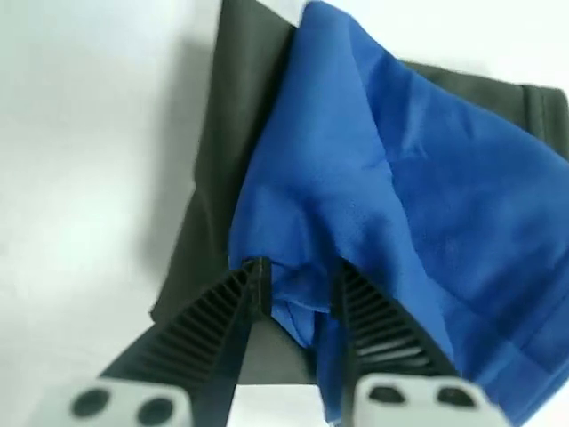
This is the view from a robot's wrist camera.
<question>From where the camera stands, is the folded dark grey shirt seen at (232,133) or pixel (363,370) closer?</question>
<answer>Pixel (363,370)</answer>
